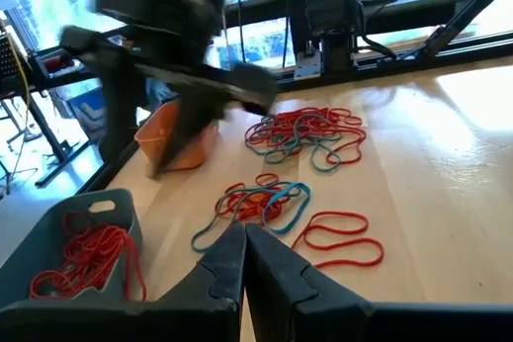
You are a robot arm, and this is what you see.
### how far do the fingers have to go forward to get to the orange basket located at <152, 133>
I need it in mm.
397 mm.

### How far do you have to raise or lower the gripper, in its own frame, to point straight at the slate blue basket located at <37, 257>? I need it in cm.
Down 12.9 cm.

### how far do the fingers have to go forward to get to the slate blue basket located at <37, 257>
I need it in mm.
182 mm.

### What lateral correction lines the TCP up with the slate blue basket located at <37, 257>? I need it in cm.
Left 19.4 cm.

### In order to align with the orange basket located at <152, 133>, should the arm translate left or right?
Left.

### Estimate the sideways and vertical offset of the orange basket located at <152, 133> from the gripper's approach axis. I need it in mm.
Left 110 mm and down 46 mm.

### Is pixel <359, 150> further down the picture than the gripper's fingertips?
No.

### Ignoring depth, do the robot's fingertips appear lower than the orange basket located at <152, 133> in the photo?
Yes.

